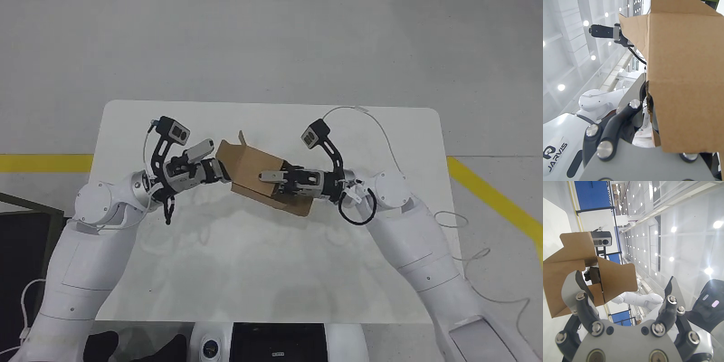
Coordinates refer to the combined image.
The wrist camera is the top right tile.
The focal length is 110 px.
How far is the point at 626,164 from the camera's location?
2.36 inches

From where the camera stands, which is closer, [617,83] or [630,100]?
[630,100]

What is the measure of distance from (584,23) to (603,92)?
17.082 ft

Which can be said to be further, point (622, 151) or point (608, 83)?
point (608, 83)

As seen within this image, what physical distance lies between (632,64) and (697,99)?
643.2cm

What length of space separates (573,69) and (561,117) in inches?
184.28

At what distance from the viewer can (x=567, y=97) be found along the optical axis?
476.1 cm

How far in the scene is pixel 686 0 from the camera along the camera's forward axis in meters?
0.083

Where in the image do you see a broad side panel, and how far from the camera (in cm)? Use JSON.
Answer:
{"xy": [705, 94], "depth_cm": 6.0}

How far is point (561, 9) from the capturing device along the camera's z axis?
3510mm

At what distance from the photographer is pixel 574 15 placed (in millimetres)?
3975

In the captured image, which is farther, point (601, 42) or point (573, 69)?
point (601, 42)

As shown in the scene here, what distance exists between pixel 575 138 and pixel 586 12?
530.3 centimetres

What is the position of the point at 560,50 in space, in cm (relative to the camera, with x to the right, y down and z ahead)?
(-261.2, -143.9, 416.2)

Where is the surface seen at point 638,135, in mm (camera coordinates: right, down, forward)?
(39, 359, 984)

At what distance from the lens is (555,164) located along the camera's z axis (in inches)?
12.97

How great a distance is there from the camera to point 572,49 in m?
4.301

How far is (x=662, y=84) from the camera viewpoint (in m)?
0.065
